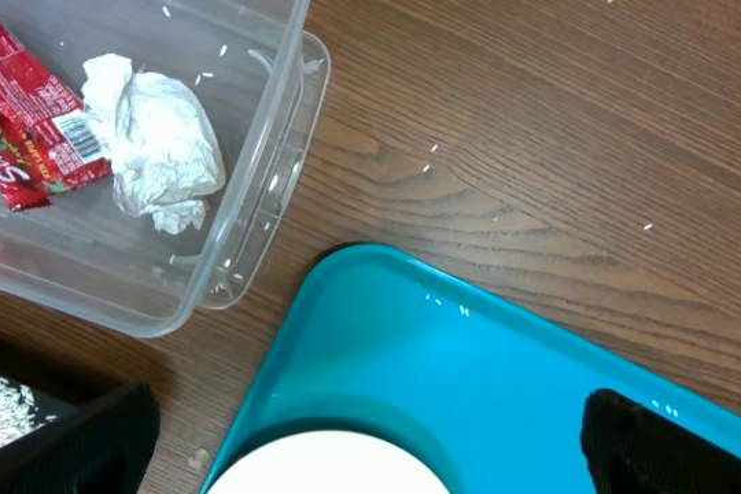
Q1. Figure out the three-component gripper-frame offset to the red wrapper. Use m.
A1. 0.188m to the left, 0.034m up, 0.176m forward

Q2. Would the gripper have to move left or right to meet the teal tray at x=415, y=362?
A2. right

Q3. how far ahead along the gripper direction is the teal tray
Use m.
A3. 0.170m

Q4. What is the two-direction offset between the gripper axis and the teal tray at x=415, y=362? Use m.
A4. 0.030m to the right, 0.133m down

